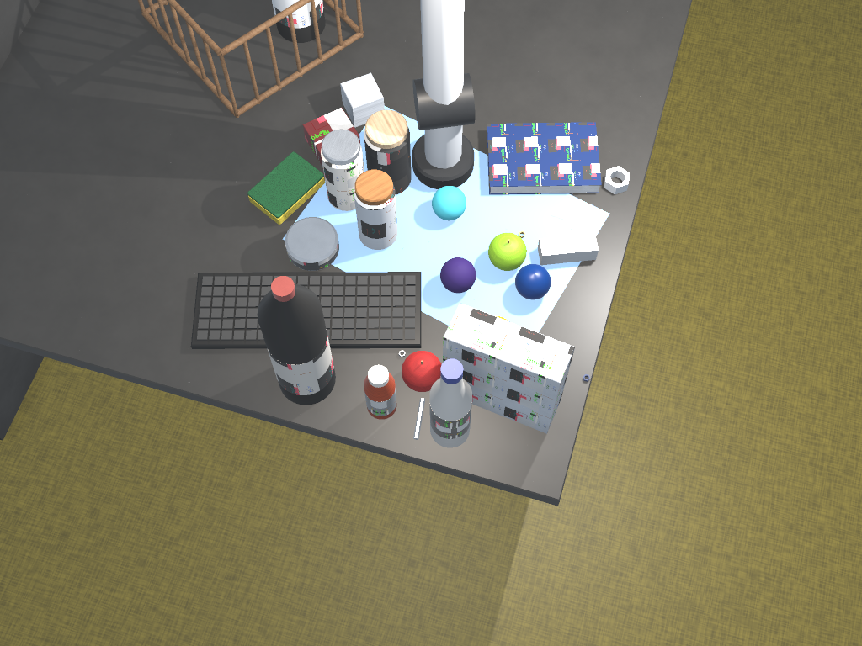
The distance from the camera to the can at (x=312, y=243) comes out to 5.9 feet.
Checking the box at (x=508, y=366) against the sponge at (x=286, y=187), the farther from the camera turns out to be the sponge.
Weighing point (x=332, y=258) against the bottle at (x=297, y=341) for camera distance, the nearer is the bottle at (x=297, y=341).
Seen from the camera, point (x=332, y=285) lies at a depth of 5.9 feet.
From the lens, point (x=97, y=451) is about 7.8 feet away.
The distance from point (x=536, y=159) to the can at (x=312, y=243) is 1.3 feet.
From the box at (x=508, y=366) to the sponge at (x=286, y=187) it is 1.8 feet.
